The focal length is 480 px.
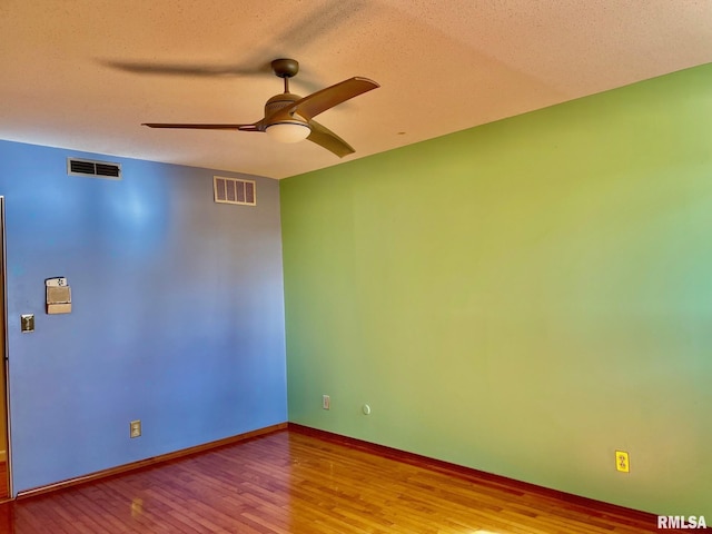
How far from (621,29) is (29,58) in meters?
2.67

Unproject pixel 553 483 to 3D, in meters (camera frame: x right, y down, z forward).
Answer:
(1.27, 1.39, 3.06)

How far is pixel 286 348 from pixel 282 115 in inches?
127

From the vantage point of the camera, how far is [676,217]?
2627 millimetres

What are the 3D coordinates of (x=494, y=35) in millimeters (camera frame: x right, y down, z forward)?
(617, -1034, 2125)

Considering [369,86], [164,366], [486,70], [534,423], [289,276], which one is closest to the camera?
[369,86]

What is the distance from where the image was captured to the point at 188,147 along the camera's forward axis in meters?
3.66

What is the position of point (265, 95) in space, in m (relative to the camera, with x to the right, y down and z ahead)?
(-0.51, -0.97, 2.70)

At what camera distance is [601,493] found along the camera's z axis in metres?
2.87

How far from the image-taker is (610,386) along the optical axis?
9.34 ft

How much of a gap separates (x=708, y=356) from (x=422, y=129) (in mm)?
2227

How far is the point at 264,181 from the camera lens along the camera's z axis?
4836 millimetres

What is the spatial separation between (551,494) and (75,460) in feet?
11.1

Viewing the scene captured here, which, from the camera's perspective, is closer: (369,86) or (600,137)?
(369,86)

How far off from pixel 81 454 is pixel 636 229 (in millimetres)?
4117

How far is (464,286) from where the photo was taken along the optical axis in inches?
138

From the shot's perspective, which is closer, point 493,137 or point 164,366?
point 493,137

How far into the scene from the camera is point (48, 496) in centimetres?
336

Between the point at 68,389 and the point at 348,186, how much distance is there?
2760mm

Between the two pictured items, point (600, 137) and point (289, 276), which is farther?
point (289, 276)

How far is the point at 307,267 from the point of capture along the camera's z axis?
4684mm

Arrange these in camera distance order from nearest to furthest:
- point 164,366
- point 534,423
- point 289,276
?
point 534,423, point 164,366, point 289,276

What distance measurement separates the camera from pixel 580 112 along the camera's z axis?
296 centimetres
